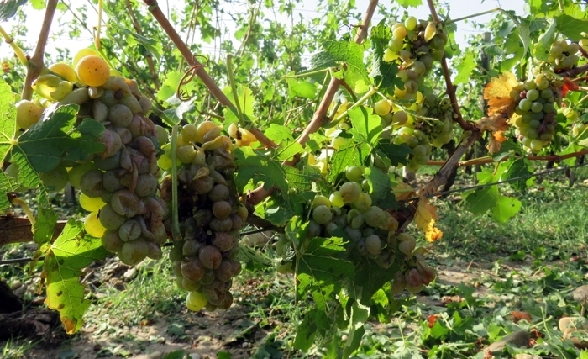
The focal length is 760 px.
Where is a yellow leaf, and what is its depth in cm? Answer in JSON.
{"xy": [427, 219], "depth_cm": 77.5}
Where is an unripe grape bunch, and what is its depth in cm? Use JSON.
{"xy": [119, 160], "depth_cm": 55.2}
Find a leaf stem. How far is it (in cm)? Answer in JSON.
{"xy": [175, 188], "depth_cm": 60.0}
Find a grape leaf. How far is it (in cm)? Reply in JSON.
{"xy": [70, 272], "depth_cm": 62.7}
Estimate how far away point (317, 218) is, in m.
0.694
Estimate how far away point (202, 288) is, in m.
0.631
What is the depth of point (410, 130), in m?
0.886
